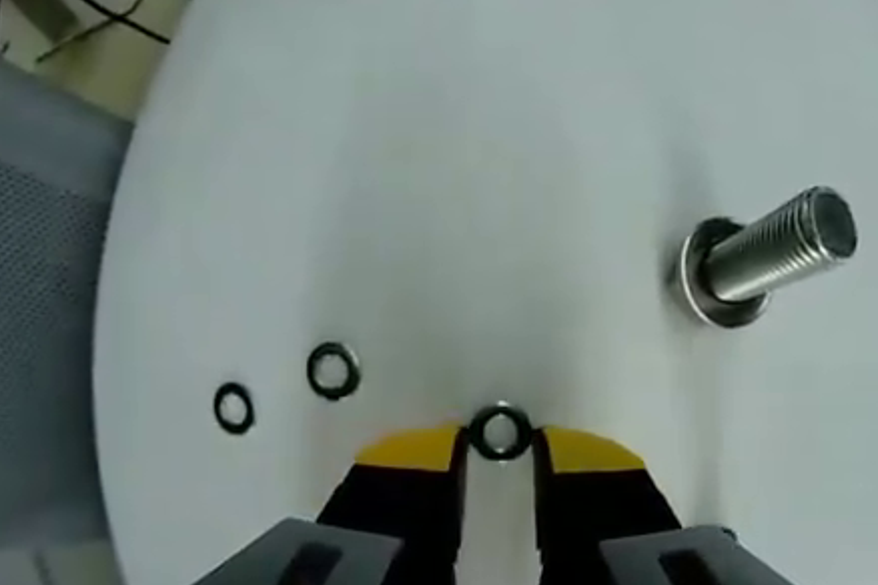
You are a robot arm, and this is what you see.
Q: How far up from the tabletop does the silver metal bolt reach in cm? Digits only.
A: 6.6
